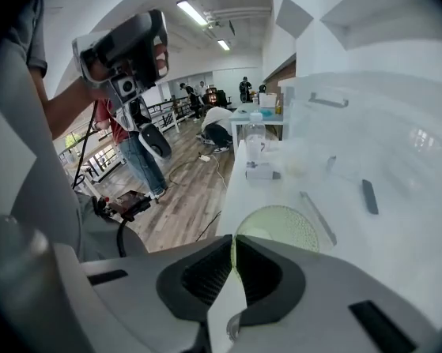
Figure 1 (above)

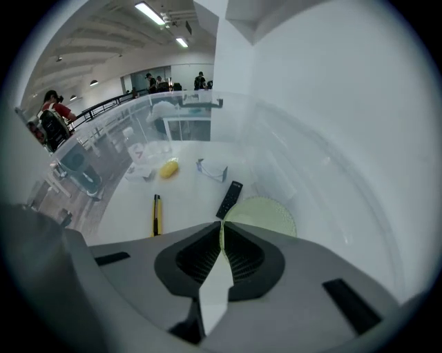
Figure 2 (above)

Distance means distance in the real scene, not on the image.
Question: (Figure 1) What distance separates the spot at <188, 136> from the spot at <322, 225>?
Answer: 3.62 m.

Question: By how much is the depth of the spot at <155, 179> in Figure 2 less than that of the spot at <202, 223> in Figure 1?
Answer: 0.77 m.

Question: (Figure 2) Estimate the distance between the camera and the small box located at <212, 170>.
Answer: 0.38 m.

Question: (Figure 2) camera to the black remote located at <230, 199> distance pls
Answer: 0.34 m.

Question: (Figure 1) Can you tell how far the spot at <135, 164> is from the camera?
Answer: 1.24 m.

